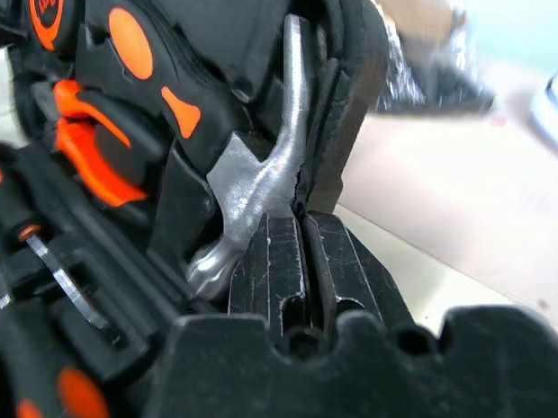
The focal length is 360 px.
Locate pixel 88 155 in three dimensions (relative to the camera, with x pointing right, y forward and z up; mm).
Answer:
(-103, 190, 29)

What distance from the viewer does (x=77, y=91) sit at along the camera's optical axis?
0.188m

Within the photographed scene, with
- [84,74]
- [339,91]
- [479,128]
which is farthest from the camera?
[479,128]

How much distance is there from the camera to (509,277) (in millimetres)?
204

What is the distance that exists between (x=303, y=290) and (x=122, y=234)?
137 millimetres

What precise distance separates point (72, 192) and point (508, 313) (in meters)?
0.202

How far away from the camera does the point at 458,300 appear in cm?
18.9

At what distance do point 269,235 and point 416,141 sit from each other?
0.268 meters

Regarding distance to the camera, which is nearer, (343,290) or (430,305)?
(343,290)

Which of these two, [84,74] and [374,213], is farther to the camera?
[374,213]

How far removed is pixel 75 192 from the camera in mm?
191

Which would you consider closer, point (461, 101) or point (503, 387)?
point (503, 387)

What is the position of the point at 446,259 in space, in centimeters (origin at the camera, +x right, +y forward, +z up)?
(9.9, 21.0, -3.0)

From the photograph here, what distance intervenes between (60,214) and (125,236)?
0.140 feet

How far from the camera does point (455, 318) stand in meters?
0.061

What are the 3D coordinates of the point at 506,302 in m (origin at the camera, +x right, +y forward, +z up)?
(0.121, 0.189, -0.050)

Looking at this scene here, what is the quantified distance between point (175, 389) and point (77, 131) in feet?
0.619

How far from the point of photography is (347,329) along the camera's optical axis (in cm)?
6.0

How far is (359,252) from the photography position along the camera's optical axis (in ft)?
0.254

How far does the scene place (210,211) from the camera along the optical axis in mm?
139

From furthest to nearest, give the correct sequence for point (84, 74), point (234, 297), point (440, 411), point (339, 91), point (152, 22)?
1. point (84, 74)
2. point (152, 22)
3. point (339, 91)
4. point (234, 297)
5. point (440, 411)

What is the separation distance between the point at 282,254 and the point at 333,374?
1.10 inches

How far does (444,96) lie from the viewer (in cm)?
34.4
